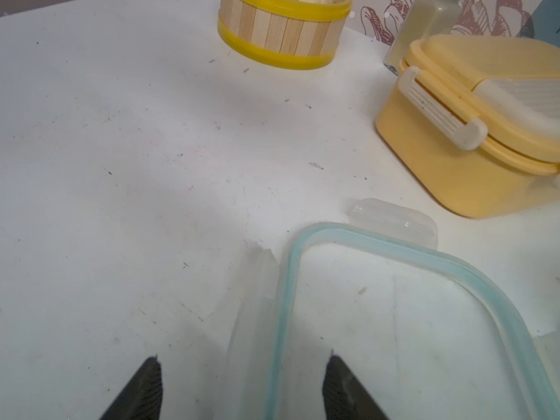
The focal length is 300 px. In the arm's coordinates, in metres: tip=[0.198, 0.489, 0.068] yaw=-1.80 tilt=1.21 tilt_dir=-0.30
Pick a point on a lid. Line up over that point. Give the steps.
Lid: at (410, 343)
Spot straight below the gripper: (220, 406)
Offset right in the picture ≈ 0.110 m
Offset up in the picture ≈ 0.033 m
Picture right, in the arm's axes = (cos(yaw), sin(yaw)) = (cos(-1.80), sin(-1.80)) = (-0.227, -0.974)
Picture up, in the arm's axes = (-sin(yaw), cos(yaw)) = (0.974, -0.227)
Move = offset right × picture right + offset up × picture up = 0.110 × (-0.227, -0.974) + 0.033 × (0.974, -0.227) = (0.007, -0.115) m
New position = tip + move = (0.198, 0.489) + (0.007, -0.115) = (0.205, 0.374) m
Length of the move = √(0.007² + (-0.115)²) = 0.115 m
Lined up before the move (within 0.02 m)? 0.115 ≥ 0.02, so no
